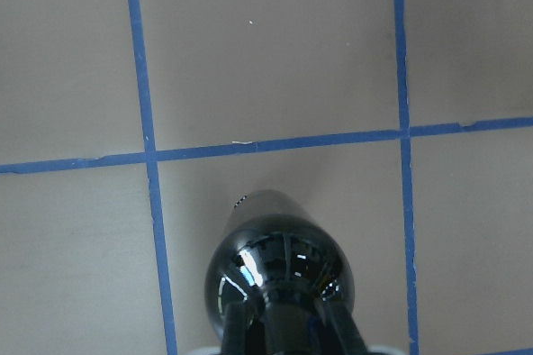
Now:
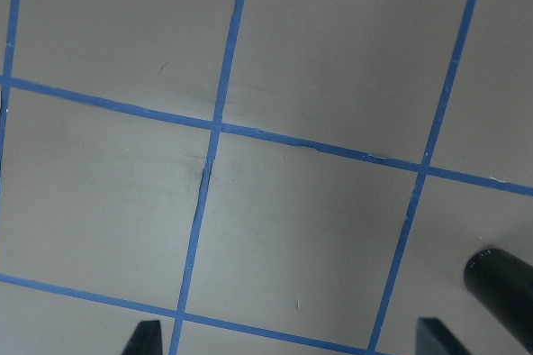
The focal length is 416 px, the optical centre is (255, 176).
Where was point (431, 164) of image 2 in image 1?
[157, 148]
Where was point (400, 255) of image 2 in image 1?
[165, 266]
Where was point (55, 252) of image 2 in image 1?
out of view
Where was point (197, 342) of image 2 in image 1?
out of view
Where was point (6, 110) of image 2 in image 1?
out of view
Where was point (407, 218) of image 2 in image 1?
[155, 220]
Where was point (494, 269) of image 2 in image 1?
hidden
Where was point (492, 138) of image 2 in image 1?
[215, 96]
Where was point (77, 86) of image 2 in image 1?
out of view
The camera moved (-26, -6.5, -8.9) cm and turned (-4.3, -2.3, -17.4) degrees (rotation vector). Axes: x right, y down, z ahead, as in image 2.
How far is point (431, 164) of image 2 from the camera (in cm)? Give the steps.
Same point in image 1: (157, 148)
Lens distortion: small
With the camera's turn undone = (157, 148) rotated by (4.3, 2.3, 17.4) degrees = (191, 92)
Disparity in x = 191 − 431 = -240 px
Pixels from centre = 191 − 255 = -64 px
Depth = (focal length × move right − pixels from centre × move ahead) ÷ disparity = (416 × (-26) − (-64) × (-8.9)) ÷ (-240) = (-10816 − 569.6) ÷ (-240) = -11385.6 ÷ (-240) = 47.4 cm
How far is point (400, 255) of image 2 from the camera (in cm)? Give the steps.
Same point in image 1: (165, 266)
Lens distortion: small
With the camera's turn undone = (165, 266) rotated by (4.3, 2.3, 17.4) degrees = (165, 206)
Disparity in x = 165 − 400 = -235 px
Pixels from centre = 165 − 255 = -90 px
Depth = (focal length × move right − pixels from centre × move ahead) ÷ disparity = (416 × (-26) − (-90) × (-8.9)) ÷ (-235) = (-10816 − 801) ÷ (-235) = -11617 ÷ (-235) = 49.4 cm
